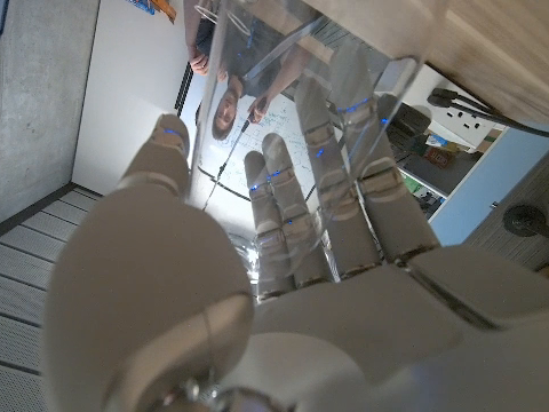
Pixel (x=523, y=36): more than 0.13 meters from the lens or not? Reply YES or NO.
YES
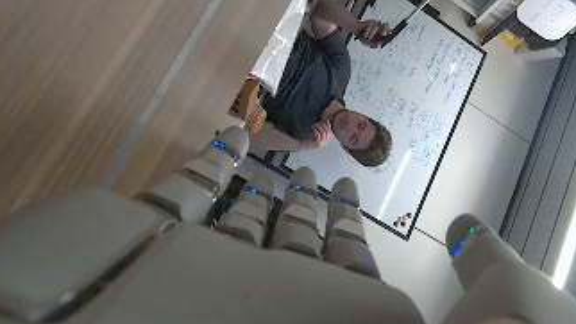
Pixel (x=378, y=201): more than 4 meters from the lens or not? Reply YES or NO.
NO
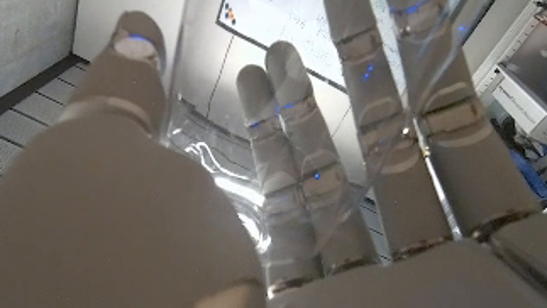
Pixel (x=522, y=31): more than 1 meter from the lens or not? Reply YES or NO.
YES
